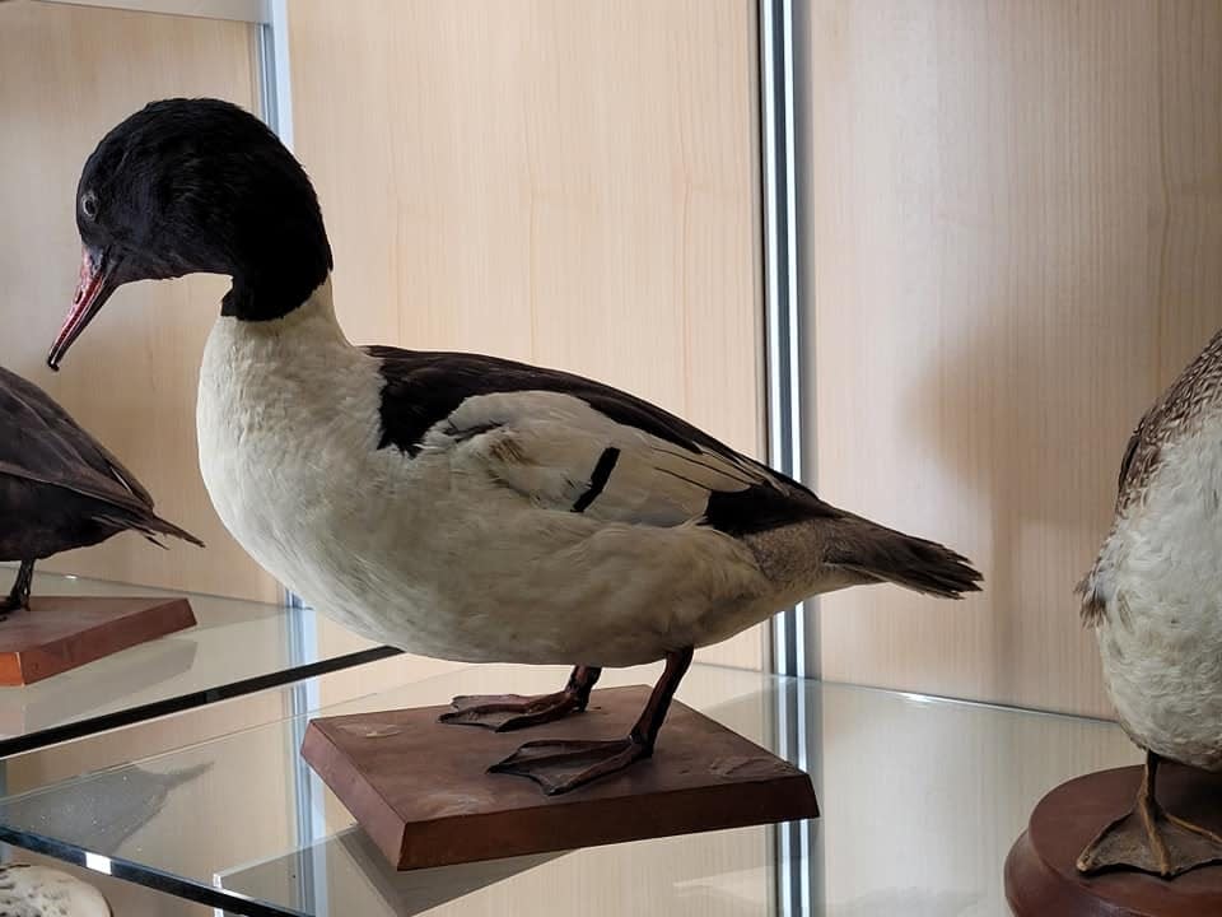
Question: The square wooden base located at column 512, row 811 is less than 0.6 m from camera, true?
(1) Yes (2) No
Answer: (2)

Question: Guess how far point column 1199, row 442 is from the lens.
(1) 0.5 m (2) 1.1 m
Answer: (2)

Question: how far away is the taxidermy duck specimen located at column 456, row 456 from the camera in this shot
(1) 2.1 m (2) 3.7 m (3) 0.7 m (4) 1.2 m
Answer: (4)

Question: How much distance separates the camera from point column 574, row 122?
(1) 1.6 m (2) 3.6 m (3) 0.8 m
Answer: (1)

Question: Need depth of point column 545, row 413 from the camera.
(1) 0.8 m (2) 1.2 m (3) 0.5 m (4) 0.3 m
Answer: (2)

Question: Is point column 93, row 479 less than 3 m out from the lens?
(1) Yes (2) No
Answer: (1)

